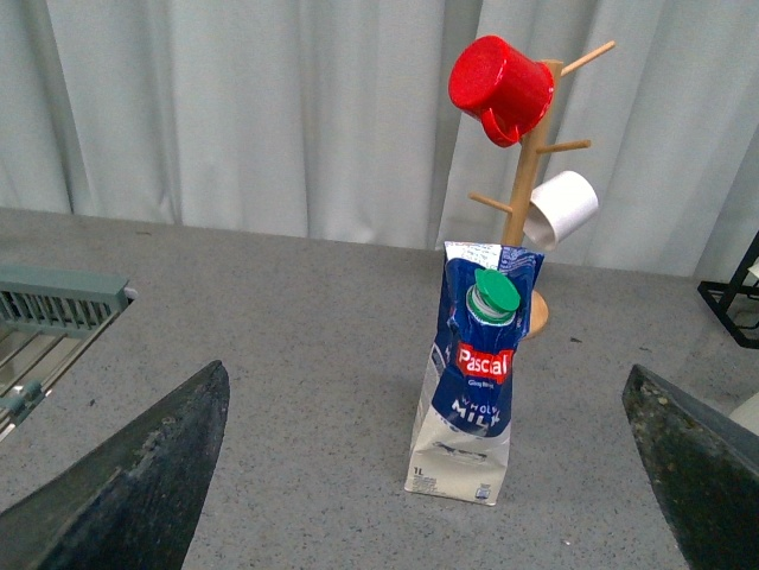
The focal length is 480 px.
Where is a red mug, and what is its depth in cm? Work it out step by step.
Location: (502, 88)
Opposite edges: (465, 50), (538, 121)
Size in pixels = sqrt((538 - 465)**2 + (121 - 50)**2) = 102 px
Physical size ~ 9.2 cm
Depth = focal length * physical size / size in pixels = 480 * 9.2 / 102 = 43.3 cm
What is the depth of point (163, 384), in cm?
46.7
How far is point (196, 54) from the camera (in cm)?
60.8
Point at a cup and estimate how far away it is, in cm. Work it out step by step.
Location: (565, 201)
Opposite edges: (526, 235), (587, 182)
Size in pixels = sqrt((587 - 526)**2 + (235 - 182)**2) = 81 px
Physical size ~ 8.8 cm
Depth = focal length * physical size / size in pixels = 480 * 8.8 / 81 = 52.1 cm
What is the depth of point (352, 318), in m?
0.572
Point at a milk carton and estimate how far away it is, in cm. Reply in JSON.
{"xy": [463, 426], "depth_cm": 30.3}
